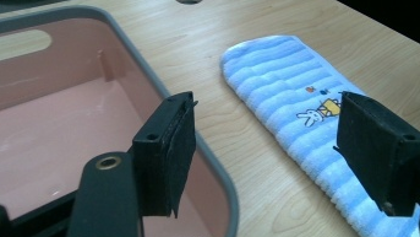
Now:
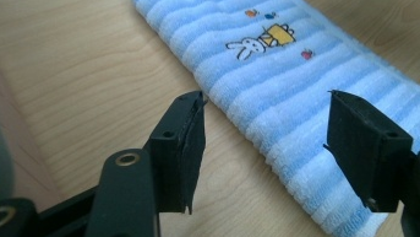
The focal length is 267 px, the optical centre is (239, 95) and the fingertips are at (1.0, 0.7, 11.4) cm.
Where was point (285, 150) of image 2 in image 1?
[345, 193]
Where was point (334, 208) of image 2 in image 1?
[382, 234]
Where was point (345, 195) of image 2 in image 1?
[389, 226]
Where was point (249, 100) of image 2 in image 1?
[318, 156]
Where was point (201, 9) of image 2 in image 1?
[276, 86]
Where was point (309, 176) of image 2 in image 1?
[363, 211]
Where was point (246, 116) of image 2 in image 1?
[317, 167]
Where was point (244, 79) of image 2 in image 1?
[312, 141]
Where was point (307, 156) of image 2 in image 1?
[361, 198]
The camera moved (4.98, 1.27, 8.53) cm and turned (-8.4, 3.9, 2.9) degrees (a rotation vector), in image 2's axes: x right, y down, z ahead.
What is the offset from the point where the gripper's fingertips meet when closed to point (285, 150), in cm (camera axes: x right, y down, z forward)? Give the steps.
Match in image 1: (345, 193)
Lens distortion: small
Corrected for the turn = (345, 193) rotated by (8.4, -3.9, -2.9) degrees = (324, 144)
Shift in x = 324 − 285 = 39 px
Pixels from centre = 324 − 239 = 85 px
Depth = (focal length × move right − pixels from centre × move ahead) / shift = (267 × 4.98 − 85 × 8.53) / 39 = (1329.66 − 725.05) / 39 = 604.61 / 39 = 15.5 cm
Right of the camera = (x − centre x) × depth / focal length = (285 − 239) × 15.5 / 267 = 2.7 cm
Down from the camera = (y − centre y) × depth / focal length = (150 − 95) × 15.5 / 267 = 3.2 cm
Offset = (right, down, depth) − fingertips = (2.7, 3.2, 15.5) − (1.0, 0.7, 11.4) = (1.7, 2.5, 4.1) cm
Would closing now pinch that exact spot? no
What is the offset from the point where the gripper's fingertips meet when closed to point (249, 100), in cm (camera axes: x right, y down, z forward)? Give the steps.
Match in image 1: (318, 156)
Lens distortion: small
Corrected for the turn = (318, 156) rotated by (8.4, -3.9, -2.9) degrees = (299, 112)
Shift in x = 299 − 249 = 50 px
Pixels from centre = 299 − 239 = 60 px
Depth = (focal length × move right − pixels from centre × move ahead) / shift = (267 × 4.98 − 60 × 8.53) / 50 = (1329.66 − 511.8) / 50 = 817.86 / 50 = 16.4 cm
Right of the camera = (x − centre x) × depth / focal length = (249 − 239) × 16.4 / 267 = 0.6 cm
Down from the camera = (y − centre y) × depth / focal length = (100 − 95) × 16.4 / 267 = 0.3 cm
Offset = (right, down, depth) − fingertips = (0.6, 0.3, 16.4) − (1.0, 0.7, 11.4) = (-0.4, -0.4, 5.0) cm
Would closing now pinch that exact spot? no
